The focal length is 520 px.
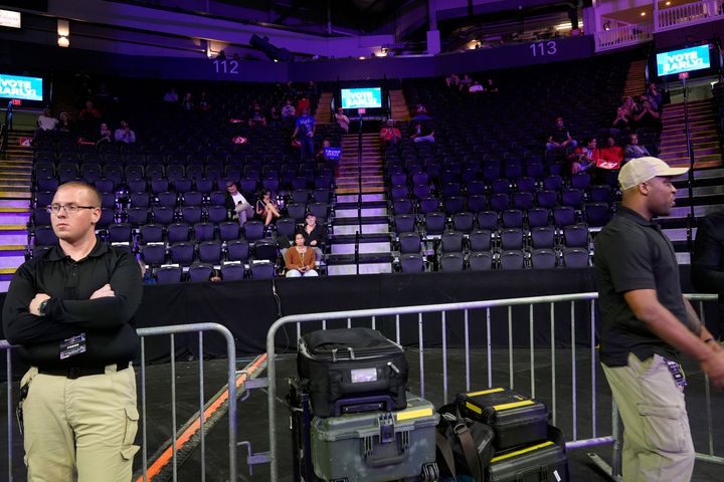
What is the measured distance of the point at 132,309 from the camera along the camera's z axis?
2.54m

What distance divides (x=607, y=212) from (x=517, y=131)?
6.56m

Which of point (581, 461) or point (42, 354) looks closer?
point (42, 354)

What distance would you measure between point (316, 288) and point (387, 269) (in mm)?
3543

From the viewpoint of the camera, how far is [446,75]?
23469 mm

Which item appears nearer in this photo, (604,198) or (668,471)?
(668,471)

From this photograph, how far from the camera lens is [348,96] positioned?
18.8 metres

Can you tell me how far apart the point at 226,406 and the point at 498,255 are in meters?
5.88

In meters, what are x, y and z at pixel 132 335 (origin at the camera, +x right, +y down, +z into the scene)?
(-1.15, 0.47, 2.58)

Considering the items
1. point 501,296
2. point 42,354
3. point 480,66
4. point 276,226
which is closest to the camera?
point 42,354

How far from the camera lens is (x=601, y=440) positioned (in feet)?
12.7

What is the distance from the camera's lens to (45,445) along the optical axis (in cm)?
240

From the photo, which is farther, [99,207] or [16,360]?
[16,360]

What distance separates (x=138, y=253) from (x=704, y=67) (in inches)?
657

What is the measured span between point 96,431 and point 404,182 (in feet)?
39.1

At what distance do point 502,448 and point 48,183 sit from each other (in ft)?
40.9

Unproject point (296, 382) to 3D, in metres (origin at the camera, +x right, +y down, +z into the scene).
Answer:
(-0.36, 0.77, 2.83)

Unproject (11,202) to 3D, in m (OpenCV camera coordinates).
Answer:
(-8.39, -0.93, 12.38)

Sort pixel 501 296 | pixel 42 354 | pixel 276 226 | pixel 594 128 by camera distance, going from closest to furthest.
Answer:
pixel 42 354
pixel 501 296
pixel 276 226
pixel 594 128

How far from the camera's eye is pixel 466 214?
11281 mm

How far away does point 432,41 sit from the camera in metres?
25.8

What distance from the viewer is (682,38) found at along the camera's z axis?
20109 mm

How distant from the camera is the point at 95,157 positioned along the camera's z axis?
13836 millimetres
